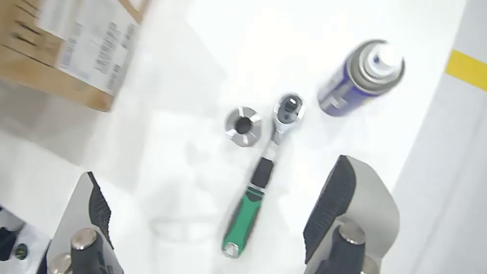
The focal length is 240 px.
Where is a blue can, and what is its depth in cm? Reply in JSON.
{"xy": [373, 68], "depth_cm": 17.1}
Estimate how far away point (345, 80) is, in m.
0.192
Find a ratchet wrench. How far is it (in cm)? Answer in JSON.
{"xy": [289, 109], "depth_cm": 25.8}
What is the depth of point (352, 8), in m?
0.275
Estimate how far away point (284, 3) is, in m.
0.289
